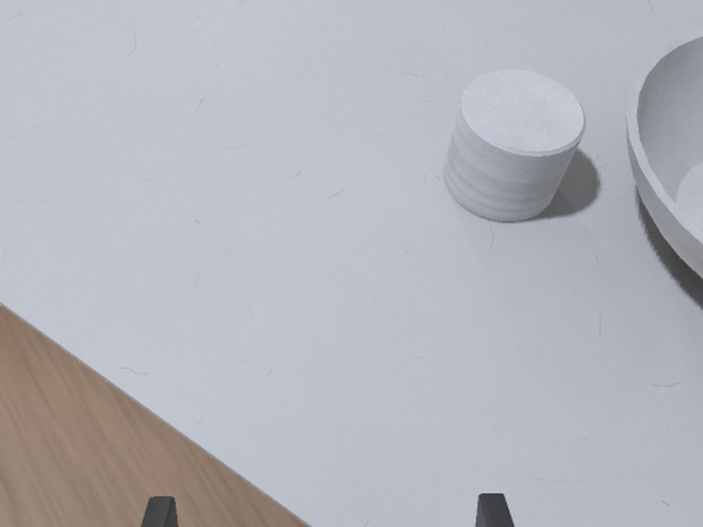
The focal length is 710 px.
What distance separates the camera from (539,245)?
0.750 feet

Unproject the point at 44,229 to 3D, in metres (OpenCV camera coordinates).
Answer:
(-0.096, -0.011, 0.217)

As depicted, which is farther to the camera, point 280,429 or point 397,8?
point 397,8

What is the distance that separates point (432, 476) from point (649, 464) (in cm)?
5.8

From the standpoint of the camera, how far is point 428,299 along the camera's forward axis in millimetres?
213

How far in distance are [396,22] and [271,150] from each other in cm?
8.8

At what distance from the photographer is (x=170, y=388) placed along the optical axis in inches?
7.47

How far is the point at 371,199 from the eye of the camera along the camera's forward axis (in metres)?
0.234

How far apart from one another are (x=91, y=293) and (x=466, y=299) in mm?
111

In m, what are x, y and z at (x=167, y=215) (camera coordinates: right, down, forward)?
(-0.059, -0.015, 0.223)

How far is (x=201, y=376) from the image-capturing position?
0.192 metres

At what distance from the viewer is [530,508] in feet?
0.589

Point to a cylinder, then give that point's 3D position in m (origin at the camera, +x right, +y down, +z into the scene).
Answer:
(511, 144), at (0.047, -0.035, 0.208)

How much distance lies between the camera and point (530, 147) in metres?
0.208

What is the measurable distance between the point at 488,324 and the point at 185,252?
0.094 meters

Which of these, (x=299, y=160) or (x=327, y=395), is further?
(x=299, y=160)

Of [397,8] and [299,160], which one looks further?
[397,8]

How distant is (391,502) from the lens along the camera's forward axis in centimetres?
17.7
